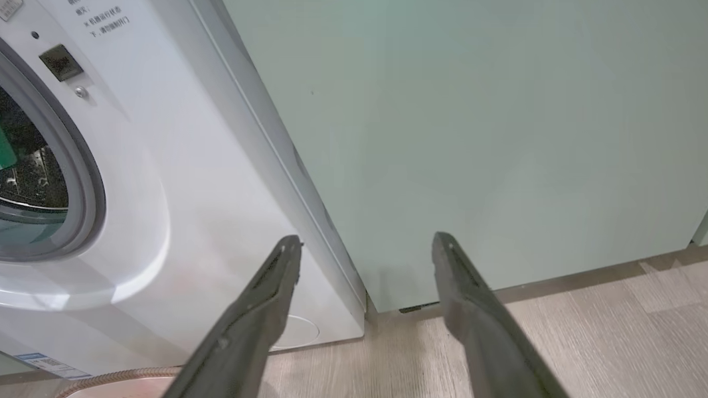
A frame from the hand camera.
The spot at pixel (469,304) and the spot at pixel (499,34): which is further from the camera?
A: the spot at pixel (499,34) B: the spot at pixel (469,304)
A
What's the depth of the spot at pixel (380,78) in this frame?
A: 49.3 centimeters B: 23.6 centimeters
B
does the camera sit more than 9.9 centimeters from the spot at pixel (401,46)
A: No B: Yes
B
